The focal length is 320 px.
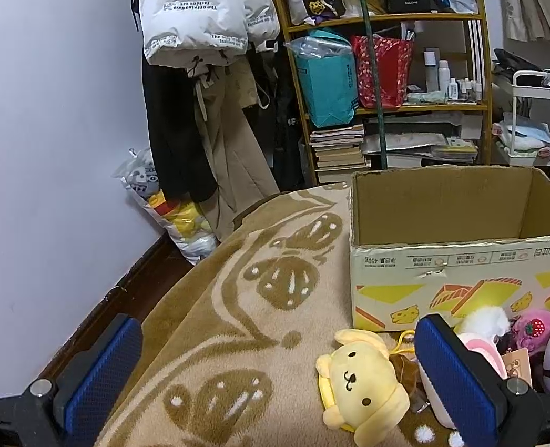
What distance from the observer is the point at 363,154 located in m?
1.14

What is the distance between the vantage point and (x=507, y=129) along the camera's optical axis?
33.37 inches

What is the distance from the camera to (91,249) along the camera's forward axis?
100.2 centimetres

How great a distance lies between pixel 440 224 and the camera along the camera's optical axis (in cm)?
38.0

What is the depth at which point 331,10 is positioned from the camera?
92.7 centimetres

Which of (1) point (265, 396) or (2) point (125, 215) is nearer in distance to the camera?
(1) point (265, 396)

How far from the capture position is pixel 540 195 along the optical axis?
0.30 metres

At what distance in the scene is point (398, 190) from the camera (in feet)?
1.21

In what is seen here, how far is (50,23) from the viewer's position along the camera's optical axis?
734 millimetres

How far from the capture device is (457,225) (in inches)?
14.73

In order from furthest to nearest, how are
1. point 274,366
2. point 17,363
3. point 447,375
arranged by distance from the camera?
point 17,363, point 274,366, point 447,375

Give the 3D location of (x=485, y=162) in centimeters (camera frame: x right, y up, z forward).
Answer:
(79.2, 23.1, 102.1)

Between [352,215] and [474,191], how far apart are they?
183 mm

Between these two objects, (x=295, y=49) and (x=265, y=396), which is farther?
(x=295, y=49)

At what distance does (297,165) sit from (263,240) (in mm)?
775

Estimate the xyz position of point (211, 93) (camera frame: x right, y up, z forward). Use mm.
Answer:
(-209, 425, 987)

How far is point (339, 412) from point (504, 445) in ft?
0.68

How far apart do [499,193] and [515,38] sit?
108.3 centimetres

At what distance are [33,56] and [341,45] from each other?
1011 millimetres

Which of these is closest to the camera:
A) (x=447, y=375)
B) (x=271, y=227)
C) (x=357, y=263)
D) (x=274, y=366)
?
(x=447, y=375)

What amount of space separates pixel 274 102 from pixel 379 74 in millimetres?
427

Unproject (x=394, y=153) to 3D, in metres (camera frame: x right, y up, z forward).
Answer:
(0.441, 0.259, 1.123)

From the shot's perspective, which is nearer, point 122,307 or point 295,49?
point 295,49
